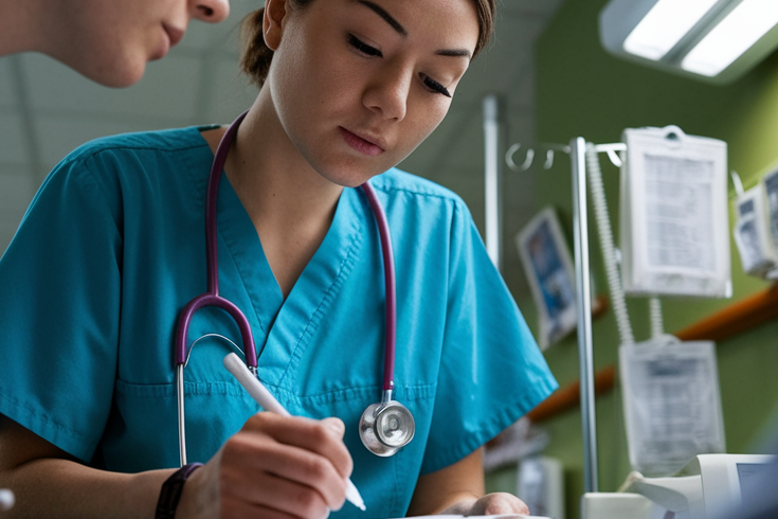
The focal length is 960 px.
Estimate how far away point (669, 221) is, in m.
1.823
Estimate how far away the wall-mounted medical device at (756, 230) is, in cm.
178.7
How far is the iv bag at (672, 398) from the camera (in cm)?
189.7
